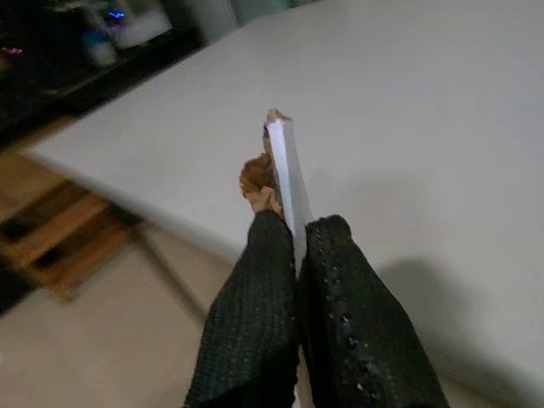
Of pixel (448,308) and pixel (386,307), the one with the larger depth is pixel (448,308).
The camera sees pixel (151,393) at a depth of 89.3 cm.
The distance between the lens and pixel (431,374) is 5.9 cm.
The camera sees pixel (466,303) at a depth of 14.5 cm.
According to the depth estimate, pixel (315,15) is 75.0 cm from the camera.
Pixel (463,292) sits 14.9 cm from the camera.
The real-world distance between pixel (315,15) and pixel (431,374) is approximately 81.9 cm.
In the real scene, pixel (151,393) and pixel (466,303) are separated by 96.3 cm, point to point.
